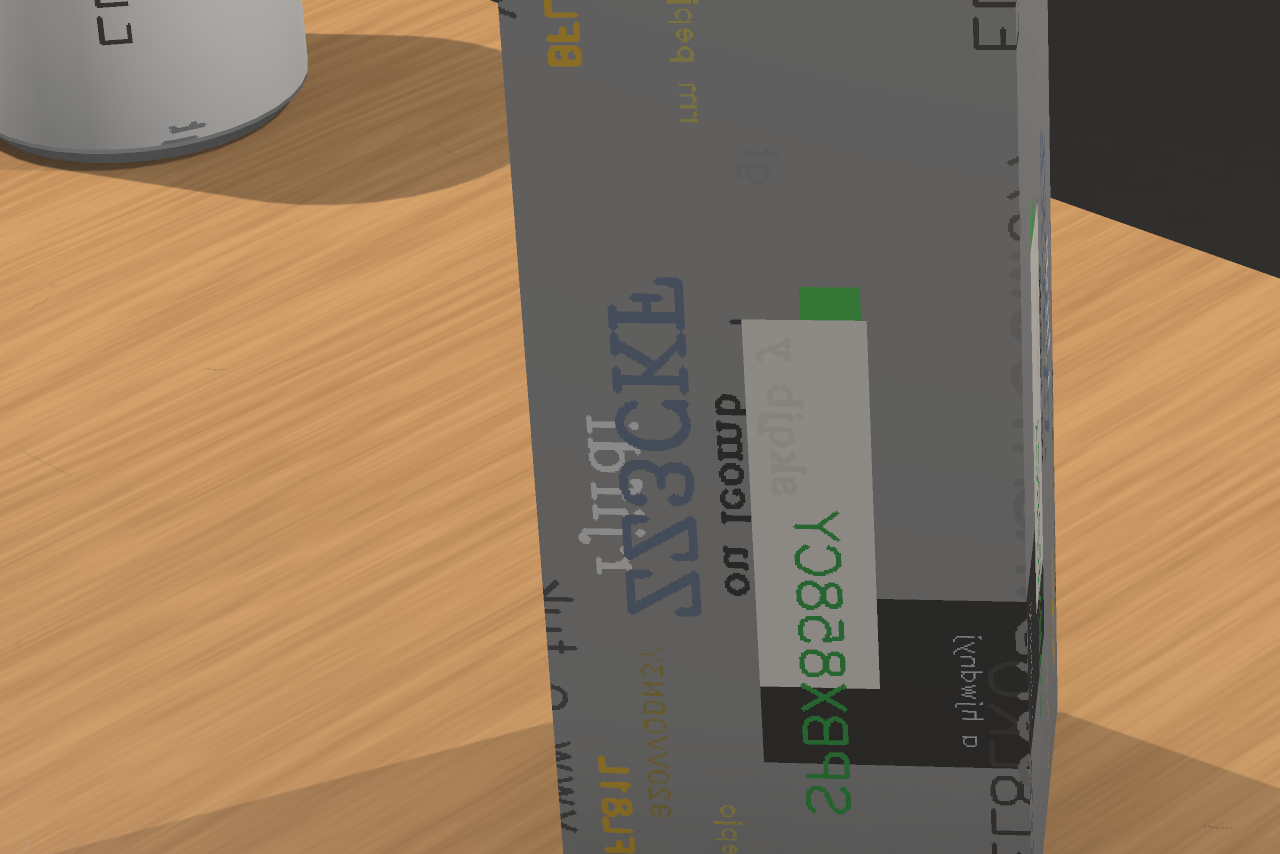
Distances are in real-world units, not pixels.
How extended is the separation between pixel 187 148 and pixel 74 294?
6.4 cm

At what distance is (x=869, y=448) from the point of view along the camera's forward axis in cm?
63.6

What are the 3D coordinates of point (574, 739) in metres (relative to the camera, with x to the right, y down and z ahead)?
(-0.010, 0.046, 0.666)

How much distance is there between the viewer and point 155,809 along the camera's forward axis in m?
0.724

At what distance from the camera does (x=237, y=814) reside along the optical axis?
0.721 meters

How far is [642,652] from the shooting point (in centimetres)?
65.7

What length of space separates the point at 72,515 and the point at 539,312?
0.666 ft

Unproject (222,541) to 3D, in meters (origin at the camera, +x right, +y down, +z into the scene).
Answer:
(-0.074, 0.020, 0.800)

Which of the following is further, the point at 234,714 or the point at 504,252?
the point at 504,252

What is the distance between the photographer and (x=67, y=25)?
928mm

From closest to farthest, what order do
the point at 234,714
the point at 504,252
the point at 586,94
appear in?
the point at 586,94, the point at 234,714, the point at 504,252

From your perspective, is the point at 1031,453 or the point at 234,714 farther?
the point at 234,714

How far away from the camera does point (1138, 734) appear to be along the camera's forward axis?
0.727 m

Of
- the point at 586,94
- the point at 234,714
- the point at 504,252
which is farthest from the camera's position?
the point at 504,252

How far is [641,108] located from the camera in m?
0.615

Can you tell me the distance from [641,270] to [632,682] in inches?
2.67

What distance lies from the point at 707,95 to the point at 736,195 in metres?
0.015

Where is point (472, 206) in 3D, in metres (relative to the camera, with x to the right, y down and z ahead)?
(-0.034, -0.045, 0.918)

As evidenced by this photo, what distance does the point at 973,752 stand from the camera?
0.657m

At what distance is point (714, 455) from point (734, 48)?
63 mm

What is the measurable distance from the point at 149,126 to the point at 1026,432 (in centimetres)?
34.5

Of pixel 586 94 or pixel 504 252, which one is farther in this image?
pixel 504 252

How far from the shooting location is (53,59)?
0.933 metres
